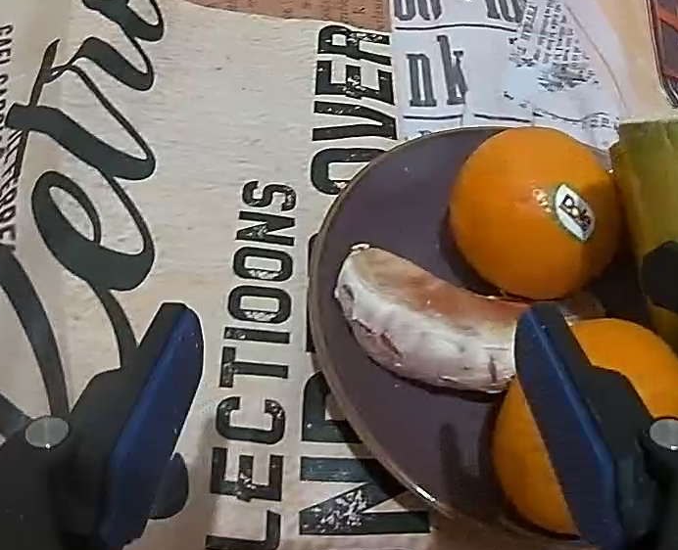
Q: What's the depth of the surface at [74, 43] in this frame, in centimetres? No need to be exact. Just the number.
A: 26
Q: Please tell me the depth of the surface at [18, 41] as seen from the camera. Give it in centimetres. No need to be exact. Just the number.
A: 27
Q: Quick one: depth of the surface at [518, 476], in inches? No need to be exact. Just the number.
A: 6
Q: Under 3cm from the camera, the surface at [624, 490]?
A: No
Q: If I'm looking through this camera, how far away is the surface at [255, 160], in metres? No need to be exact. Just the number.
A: 0.26
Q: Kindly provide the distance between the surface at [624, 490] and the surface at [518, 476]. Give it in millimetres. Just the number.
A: 97
